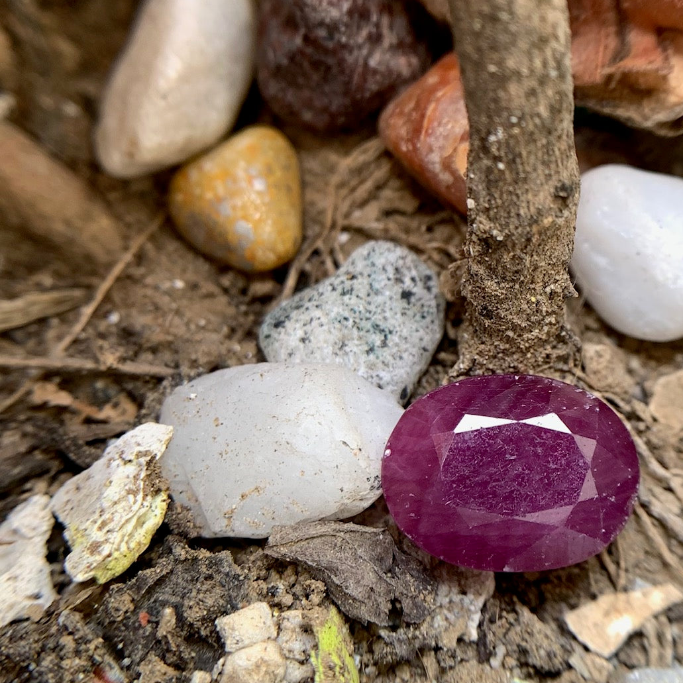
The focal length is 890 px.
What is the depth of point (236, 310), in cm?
6.4
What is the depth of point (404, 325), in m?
0.058
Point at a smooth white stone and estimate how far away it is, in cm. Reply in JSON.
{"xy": [275, 446], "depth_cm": 5.3}
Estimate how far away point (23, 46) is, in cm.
6.0
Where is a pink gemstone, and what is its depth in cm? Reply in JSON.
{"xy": [509, 474], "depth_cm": 5.2}
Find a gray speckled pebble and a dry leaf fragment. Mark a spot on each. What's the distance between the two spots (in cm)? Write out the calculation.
Gray speckled pebble: at (365, 318), depth: about 5.8 cm
Dry leaf fragment: at (357, 568), depth: about 5.1 cm
Offset in the image plane: about 1.4 cm
Depth offset = 5.8 - 5.1 = 0.7 cm
Straight-line distance = sqrt(offset in the image plane^2 + depth offset^2) = sqrt(1.4^2 + 0.7^2) = 1.6 cm
